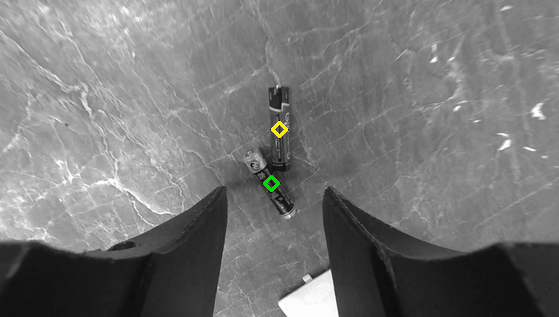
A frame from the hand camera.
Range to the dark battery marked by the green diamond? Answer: 14.9 centimetres
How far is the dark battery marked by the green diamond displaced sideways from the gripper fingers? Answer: 0.2 centimetres to the left
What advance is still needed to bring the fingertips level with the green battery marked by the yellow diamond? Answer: 1.9 centimetres
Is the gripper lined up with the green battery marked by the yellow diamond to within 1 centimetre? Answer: no
